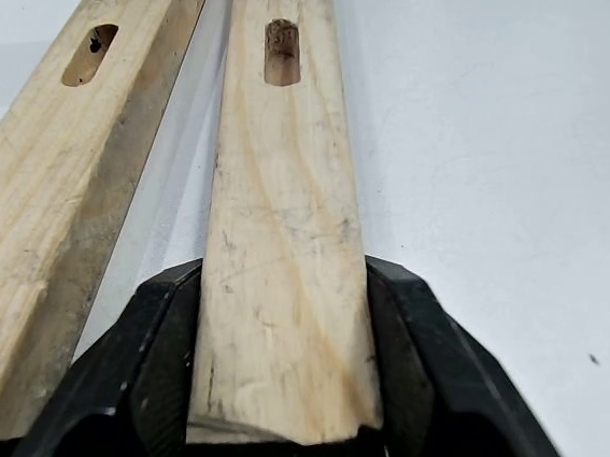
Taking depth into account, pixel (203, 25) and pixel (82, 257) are 13 centimetres apart.
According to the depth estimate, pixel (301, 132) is 10 centimetres from the camera.
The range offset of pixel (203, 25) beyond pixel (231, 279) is 8 centimetres.
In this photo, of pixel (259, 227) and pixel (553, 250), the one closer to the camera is pixel (259, 227).
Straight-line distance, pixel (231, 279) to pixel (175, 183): 6 centimetres.
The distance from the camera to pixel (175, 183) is 12 centimetres.
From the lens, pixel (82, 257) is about 9 centimetres away.
